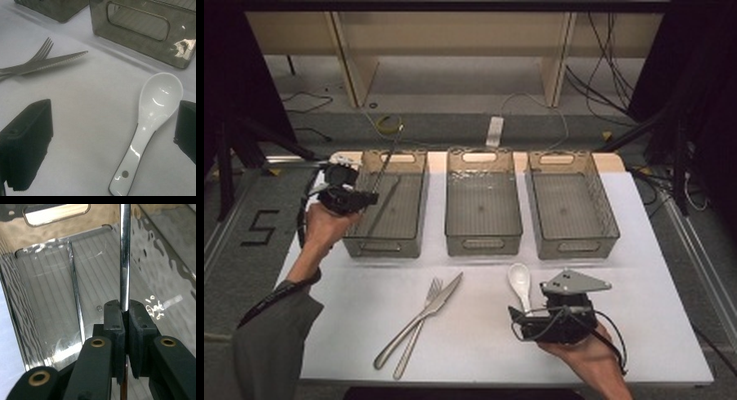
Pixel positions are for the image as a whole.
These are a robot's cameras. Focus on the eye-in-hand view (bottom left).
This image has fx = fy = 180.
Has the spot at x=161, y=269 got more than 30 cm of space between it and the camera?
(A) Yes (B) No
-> (B)
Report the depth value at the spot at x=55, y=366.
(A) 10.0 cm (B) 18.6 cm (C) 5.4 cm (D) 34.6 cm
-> (B)
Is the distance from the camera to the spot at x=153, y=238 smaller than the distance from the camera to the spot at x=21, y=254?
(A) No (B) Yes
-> (B)
